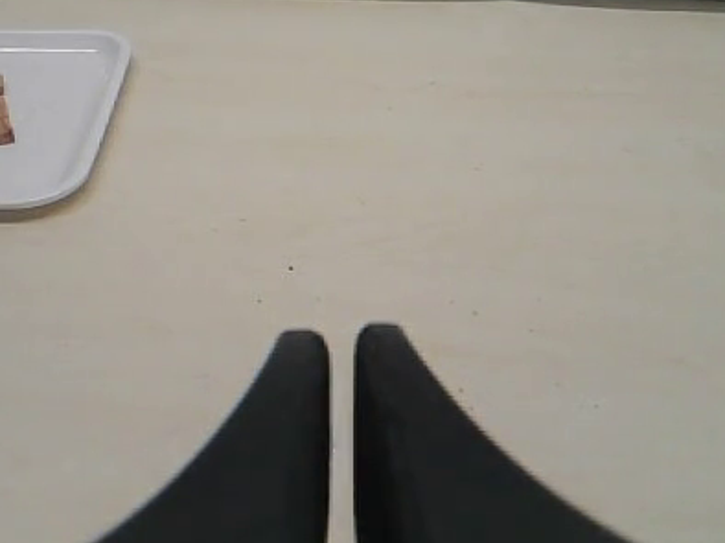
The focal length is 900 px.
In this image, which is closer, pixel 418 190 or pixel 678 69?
pixel 418 190

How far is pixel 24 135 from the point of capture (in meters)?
0.495

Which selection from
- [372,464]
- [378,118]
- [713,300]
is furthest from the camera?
[378,118]

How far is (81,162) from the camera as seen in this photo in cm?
46.6

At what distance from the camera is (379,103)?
21.25 inches

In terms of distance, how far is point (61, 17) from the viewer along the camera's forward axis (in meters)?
0.617

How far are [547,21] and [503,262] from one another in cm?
28.3

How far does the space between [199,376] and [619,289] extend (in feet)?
0.623

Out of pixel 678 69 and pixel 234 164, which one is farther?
pixel 678 69

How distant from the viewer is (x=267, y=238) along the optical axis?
1.433 feet

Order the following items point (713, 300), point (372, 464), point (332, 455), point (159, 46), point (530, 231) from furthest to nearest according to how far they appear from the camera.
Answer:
point (159, 46)
point (530, 231)
point (713, 300)
point (332, 455)
point (372, 464)

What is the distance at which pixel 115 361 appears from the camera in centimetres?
37.1

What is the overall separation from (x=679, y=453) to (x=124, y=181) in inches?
11.43

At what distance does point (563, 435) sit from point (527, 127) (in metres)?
0.225

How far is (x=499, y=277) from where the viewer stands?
421 millimetres

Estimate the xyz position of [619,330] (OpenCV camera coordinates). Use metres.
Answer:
(0.108, 0.024, 0.398)

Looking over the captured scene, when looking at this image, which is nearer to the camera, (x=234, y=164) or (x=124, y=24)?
(x=234, y=164)

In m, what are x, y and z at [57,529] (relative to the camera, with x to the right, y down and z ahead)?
(-0.103, 0.086, 0.312)

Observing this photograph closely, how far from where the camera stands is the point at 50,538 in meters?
0.309

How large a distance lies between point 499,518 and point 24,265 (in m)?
0.379

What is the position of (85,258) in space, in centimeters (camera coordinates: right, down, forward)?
(-12.9, -0.6, 41.9)

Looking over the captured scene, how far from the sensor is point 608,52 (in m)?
0.606

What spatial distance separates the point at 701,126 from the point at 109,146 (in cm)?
33.9
